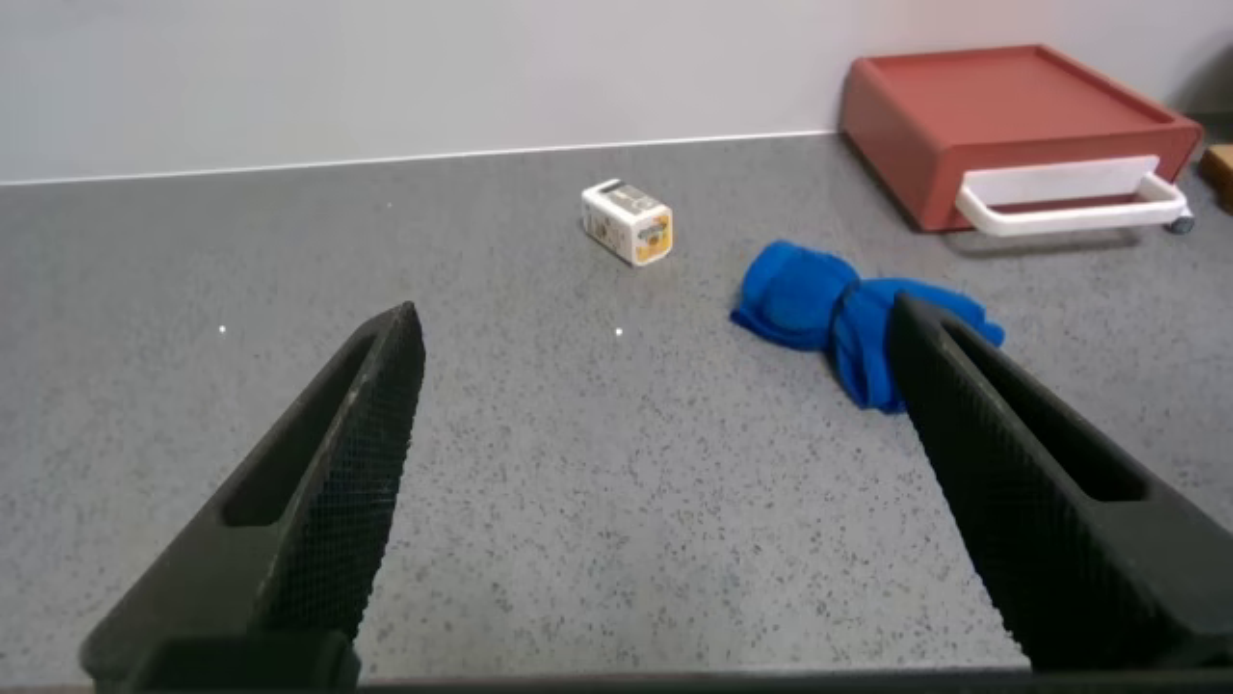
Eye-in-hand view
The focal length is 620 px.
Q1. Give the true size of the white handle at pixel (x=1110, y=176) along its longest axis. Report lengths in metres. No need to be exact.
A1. about 0.16 m

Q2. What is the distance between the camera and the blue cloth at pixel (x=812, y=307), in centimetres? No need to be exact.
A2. about 41 cm

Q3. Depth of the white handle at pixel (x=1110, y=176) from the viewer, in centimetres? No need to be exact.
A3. about 48 cm

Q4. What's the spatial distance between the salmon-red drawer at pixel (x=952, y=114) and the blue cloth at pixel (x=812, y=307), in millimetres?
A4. about 268 mm

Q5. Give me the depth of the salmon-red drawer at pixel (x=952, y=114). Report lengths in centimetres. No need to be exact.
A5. about 53 cm

